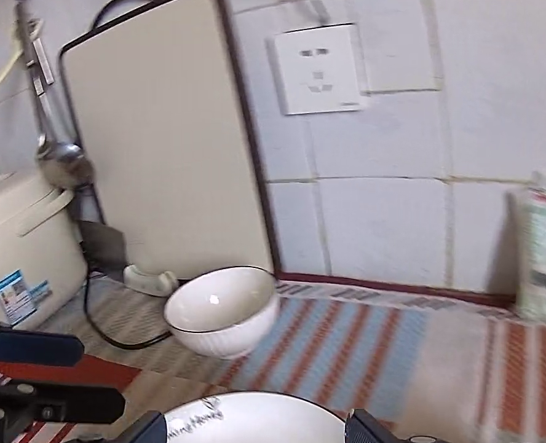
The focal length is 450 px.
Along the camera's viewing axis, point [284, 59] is 18.4 inches out.
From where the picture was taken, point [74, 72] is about 22.4 inches away.
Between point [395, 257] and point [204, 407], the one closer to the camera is point [204, 407].
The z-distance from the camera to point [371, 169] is 19.2 inches.
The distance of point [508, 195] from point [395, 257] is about 6.0 inches.
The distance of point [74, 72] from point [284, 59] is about 11.9 inches.
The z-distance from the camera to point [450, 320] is 17.4 inches.
